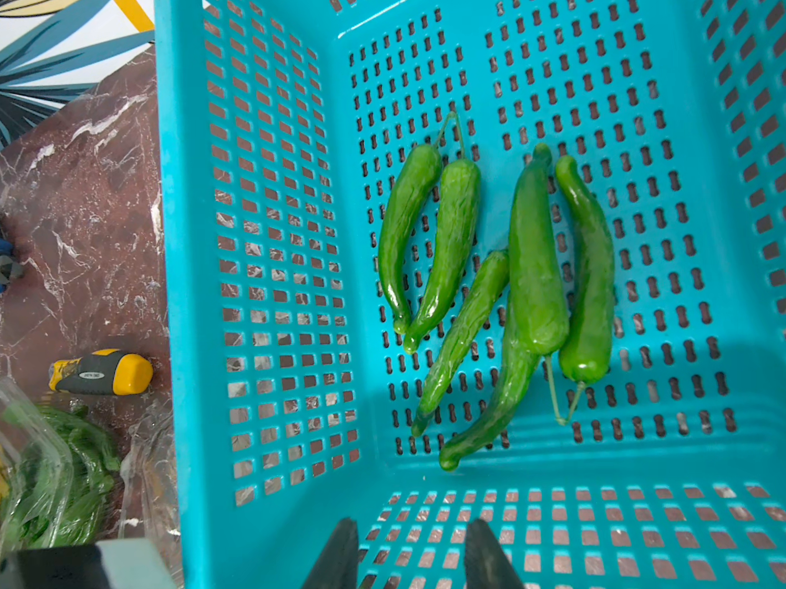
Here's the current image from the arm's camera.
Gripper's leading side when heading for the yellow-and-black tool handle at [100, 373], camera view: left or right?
left
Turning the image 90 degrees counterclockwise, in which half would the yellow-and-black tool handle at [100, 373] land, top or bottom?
bottom
